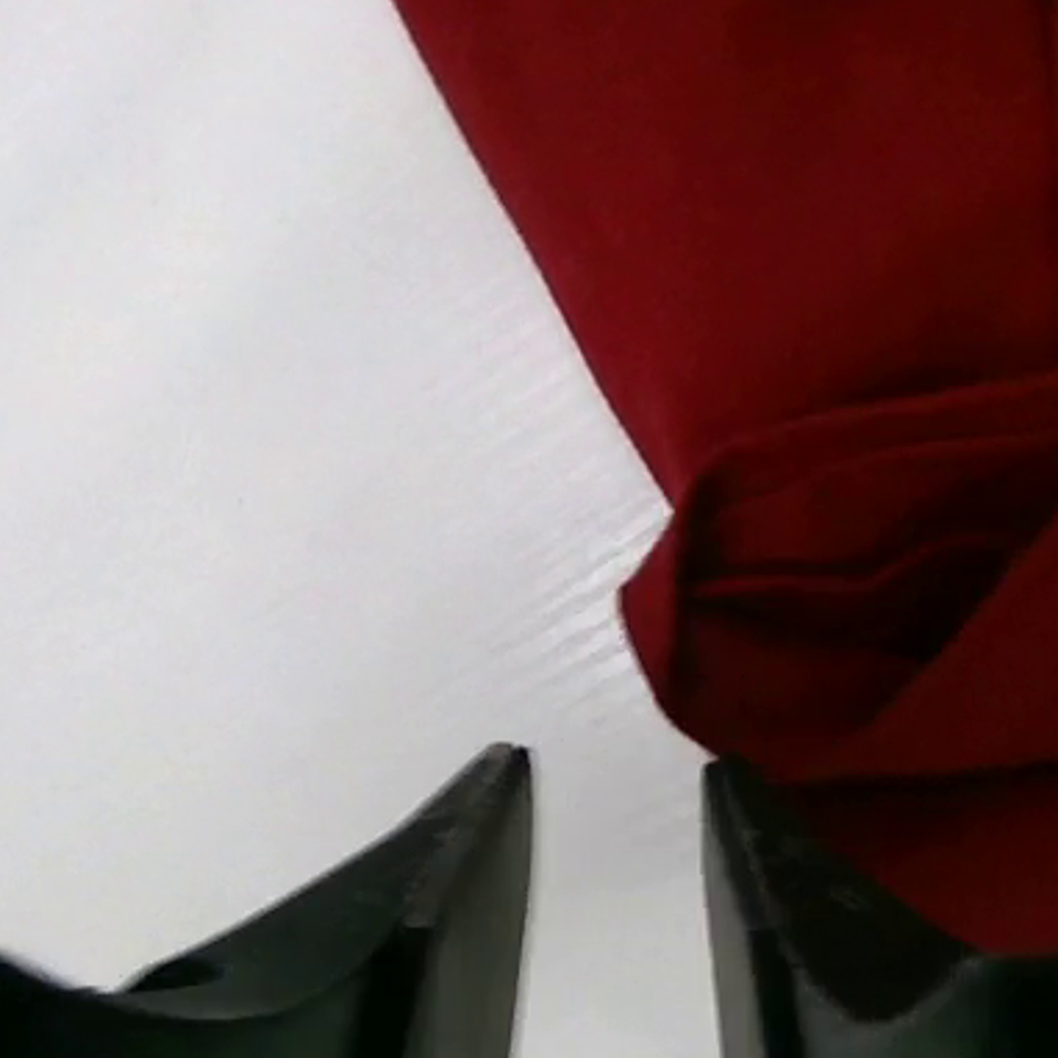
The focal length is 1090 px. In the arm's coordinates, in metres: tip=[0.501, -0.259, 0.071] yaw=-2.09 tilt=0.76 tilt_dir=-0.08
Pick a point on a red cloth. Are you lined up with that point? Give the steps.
Red cloth: at (1056, 326)
Going straight down, the gripper lands at: (664, 730)
Gap right in the picture ≈ 0.052 m
Gap up in the picture ≈ 0.058 m
Picture right, in the arm's axes = (cos(yaw), sin(yaw)) = (cos(-2.09), sin(-2.09)) = (-0.496, -0.868)
Picture up, in the arm's axes = (-sin(yaw), cos(yaw)) = (0.868, -0.496)
Move = gap right · picture right + gap up · picture up = 0.052 · (-0.496, -0.868) + 0.058 · (0.868, -0.496) = (0.025, -0.074) m
New position = tip + move = (0.501, -0.259) + (0.025, -0.074) = (0.526, -0.333) m
Length of the move = √(0.025² + (-0.074)²) = 0.078 m
Lined up (within 0.02 m)? 0.078 ≥ 0.02, so no
